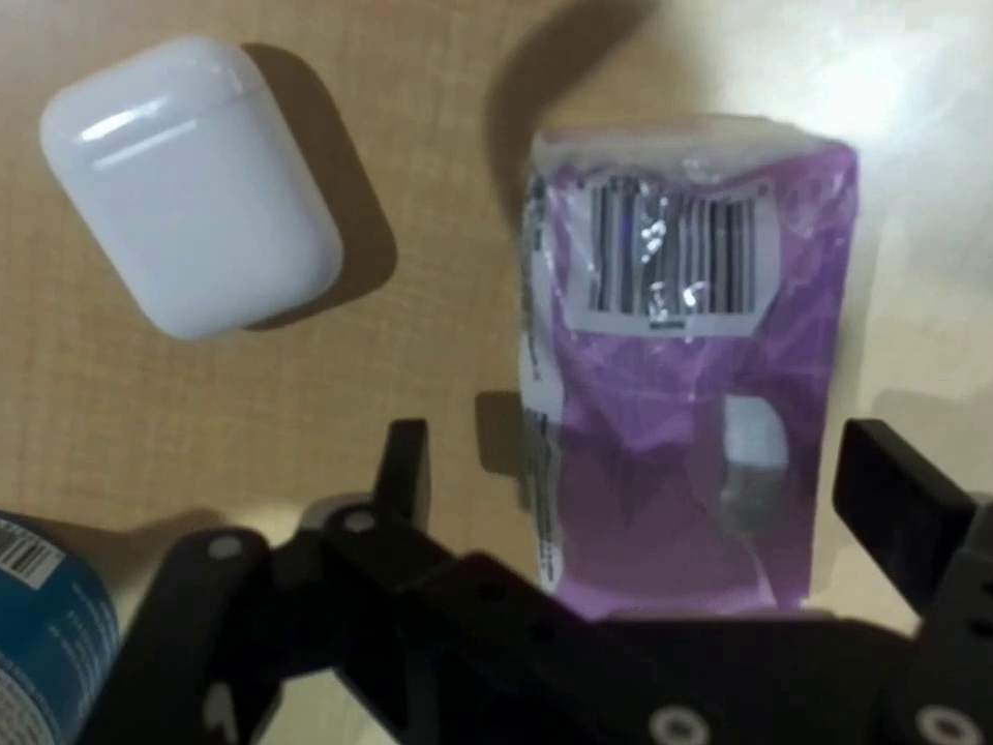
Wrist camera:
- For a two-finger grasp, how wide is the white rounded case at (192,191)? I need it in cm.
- The true width of the white rounded case at (192,191) is 4.3 cm.
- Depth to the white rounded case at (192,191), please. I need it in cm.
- The camera is separated from the white rounded case at (192,191) by 14.4 cm.
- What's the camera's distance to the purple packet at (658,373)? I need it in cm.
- The purple packet at (658,373) lies at roughly 15.3 cm from the camera.
